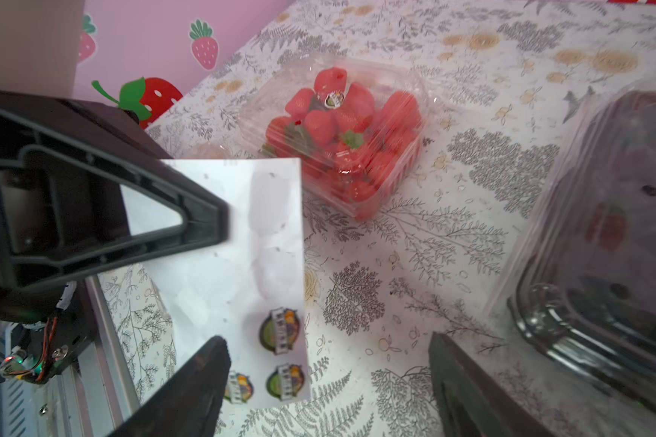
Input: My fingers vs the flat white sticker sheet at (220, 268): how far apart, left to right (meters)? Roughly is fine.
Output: Left: 0.04 m.
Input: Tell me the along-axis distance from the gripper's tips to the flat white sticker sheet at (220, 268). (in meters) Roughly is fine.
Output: ~0.02 m.
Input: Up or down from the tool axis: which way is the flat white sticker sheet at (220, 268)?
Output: Up.
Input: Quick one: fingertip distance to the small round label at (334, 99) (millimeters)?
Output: ~223 mm.
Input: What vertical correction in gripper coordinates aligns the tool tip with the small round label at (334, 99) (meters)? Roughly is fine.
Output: Up: 0.06 m.
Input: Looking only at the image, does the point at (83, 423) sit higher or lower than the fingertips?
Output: Lower.
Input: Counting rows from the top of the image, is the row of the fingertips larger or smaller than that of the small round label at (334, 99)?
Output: Larger.
